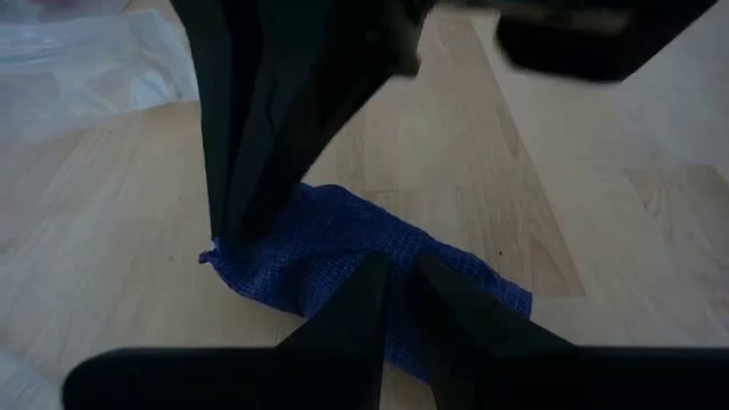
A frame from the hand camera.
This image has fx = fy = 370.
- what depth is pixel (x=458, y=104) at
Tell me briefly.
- The depth is 0.213 m.
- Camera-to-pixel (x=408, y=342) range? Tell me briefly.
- It's roughly 0.103 m from the lens.
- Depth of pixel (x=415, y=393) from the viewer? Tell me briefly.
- Roughly 0.120 m.
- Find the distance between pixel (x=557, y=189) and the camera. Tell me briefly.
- Roughly 0.171 m.
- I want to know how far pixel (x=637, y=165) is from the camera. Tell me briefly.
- That's 0.178 m.
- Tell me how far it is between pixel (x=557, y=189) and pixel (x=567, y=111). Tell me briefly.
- approx 0.062 m
